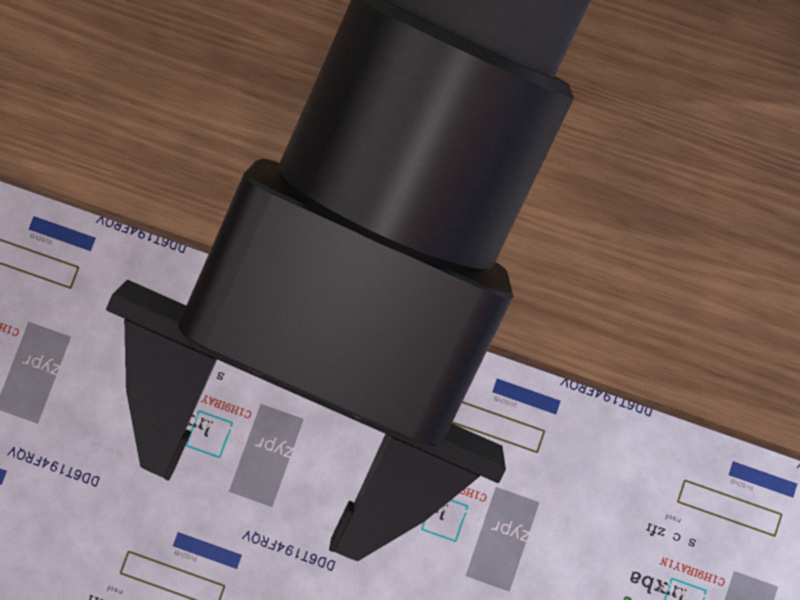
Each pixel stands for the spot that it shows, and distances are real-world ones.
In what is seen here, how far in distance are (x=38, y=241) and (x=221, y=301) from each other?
128.5 cm

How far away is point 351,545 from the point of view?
0.467 m

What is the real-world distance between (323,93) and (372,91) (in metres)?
0.020

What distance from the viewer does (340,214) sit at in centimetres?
41.4

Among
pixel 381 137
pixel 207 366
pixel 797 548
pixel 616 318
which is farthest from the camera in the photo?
pixel 797 548

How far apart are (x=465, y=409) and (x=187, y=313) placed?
1.218 m

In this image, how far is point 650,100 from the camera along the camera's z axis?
87.0 cm

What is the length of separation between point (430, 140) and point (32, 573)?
4.351ft

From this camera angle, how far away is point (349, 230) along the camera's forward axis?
1.386ft

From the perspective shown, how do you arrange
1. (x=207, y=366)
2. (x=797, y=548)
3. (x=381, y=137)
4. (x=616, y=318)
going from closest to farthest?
(x=381, y=137) → (x=207, y=366) → (x=616, y=318) → (x=797, y=548)

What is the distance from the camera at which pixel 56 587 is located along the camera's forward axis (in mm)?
1614

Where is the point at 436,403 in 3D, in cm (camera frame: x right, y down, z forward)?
(1.1, 3.1, 43.4)

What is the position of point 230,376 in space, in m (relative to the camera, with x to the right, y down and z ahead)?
(-0.192, 0.087, 1.643)

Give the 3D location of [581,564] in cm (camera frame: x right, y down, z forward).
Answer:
(20.2, 29.5, 161.9)

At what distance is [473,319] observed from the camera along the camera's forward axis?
428 mm

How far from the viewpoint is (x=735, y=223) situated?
0.861 metres

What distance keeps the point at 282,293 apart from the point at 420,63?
0.079 m

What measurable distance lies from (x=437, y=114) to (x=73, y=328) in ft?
4.278

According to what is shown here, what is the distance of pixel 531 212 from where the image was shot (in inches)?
33.90

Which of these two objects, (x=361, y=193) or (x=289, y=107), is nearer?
(x=361, y=193)

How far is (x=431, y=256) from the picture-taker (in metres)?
0.417
